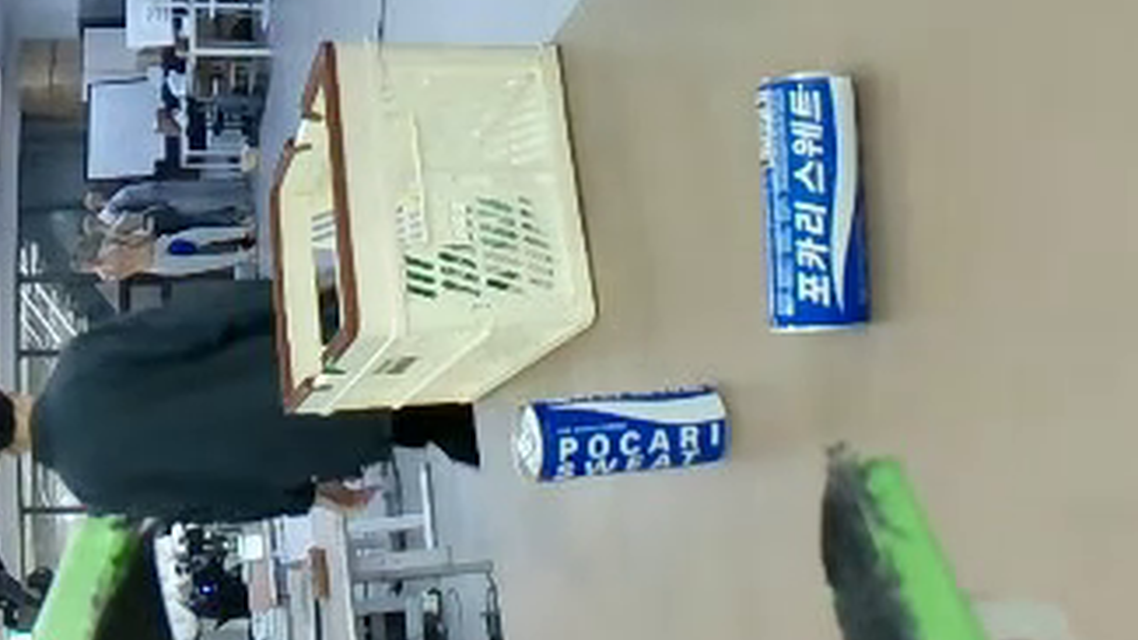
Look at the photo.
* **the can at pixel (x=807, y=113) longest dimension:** 12.0 centimetres
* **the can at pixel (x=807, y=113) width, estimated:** 4.7 centimetres
